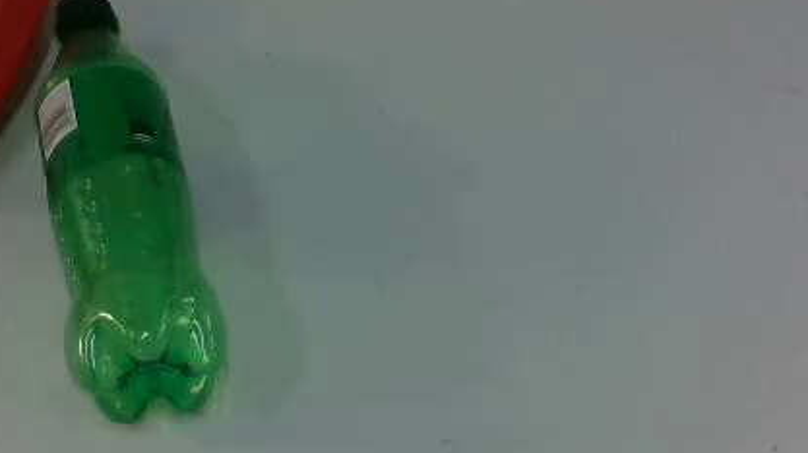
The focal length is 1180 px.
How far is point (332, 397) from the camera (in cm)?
48.2
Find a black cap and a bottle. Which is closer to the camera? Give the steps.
Black cap: pixel (84, 8), depth ≈ 58.1 cm
Bottle: pixel (144, 333), depth ≈ 44.8 cm
Comparison: 44.8 < 58.1
Answer: bottle
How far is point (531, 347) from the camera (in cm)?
49.8
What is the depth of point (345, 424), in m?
0.474
